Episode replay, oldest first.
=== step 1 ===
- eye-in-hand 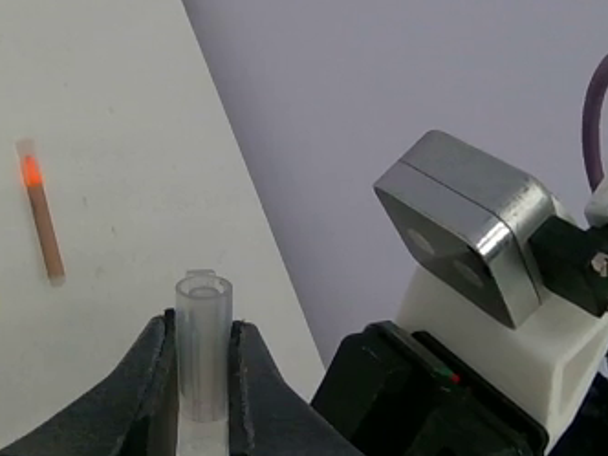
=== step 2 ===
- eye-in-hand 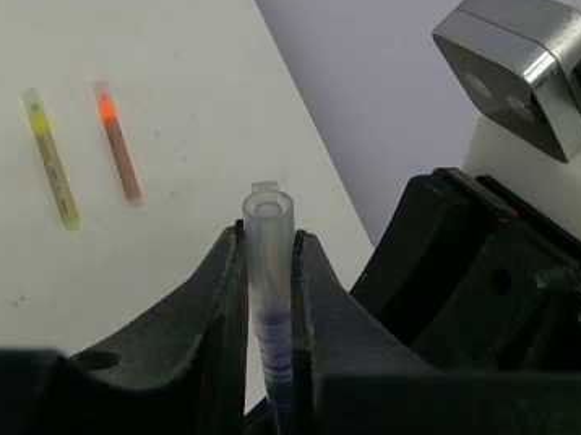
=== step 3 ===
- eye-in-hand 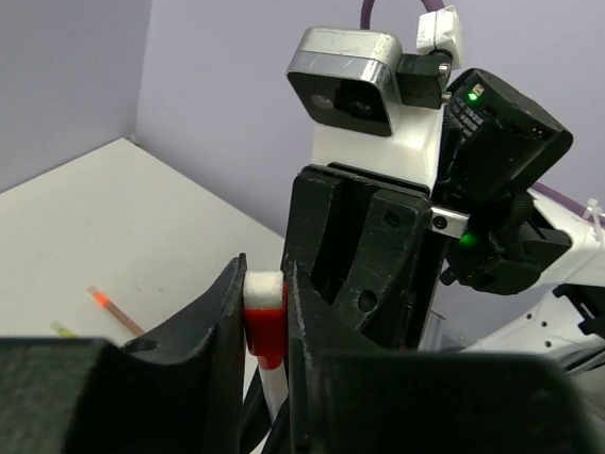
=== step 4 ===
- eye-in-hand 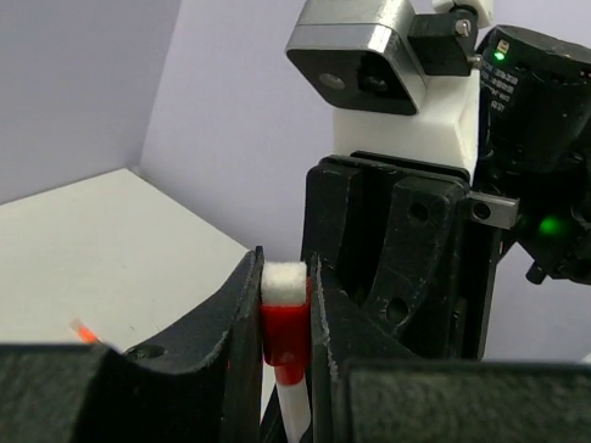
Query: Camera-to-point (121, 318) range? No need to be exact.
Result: About 643 millimetres
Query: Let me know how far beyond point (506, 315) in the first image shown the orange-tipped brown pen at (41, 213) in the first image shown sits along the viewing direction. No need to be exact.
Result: About 348 millimetres
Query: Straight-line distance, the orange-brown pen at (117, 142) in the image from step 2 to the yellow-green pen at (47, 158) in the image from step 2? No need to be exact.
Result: About 74 millimetres
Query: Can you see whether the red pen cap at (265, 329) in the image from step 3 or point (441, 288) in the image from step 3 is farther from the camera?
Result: Point (441, 288) in the image from step 3
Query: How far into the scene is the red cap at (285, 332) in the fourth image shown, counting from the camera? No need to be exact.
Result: About 121 millimetres
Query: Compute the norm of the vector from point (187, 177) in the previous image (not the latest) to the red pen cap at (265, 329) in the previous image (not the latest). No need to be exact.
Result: About 881 millimetres
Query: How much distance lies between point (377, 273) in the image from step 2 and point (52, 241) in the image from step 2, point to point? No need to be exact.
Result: About 340 millimetres
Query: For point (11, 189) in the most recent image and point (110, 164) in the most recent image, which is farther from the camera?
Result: Point (110, 164) in the most recent image
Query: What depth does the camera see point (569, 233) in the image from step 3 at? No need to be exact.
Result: About 311 millimetres
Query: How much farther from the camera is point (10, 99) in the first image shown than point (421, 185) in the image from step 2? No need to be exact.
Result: 367 millimetres
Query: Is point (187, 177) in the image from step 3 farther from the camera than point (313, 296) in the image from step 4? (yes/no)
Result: Yes
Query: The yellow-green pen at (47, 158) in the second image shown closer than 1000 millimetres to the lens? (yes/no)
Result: Yes
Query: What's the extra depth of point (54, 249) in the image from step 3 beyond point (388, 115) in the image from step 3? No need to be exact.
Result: About 486 millimetres
